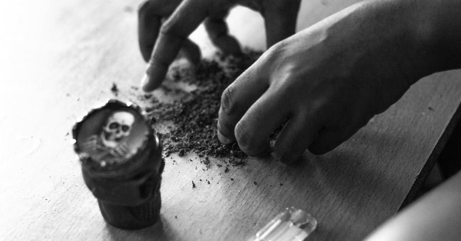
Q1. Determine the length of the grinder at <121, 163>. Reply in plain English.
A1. The longest side of the grinder at <121, 163> is approximately 6.0 cm.

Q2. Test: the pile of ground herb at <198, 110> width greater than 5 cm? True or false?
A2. true

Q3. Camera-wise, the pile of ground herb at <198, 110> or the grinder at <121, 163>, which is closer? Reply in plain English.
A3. Between the pile of ground herb at <198, 110> and the grinder at <121, 163>, the lens is nearest to the grinder.

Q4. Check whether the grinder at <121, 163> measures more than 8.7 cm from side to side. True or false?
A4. false

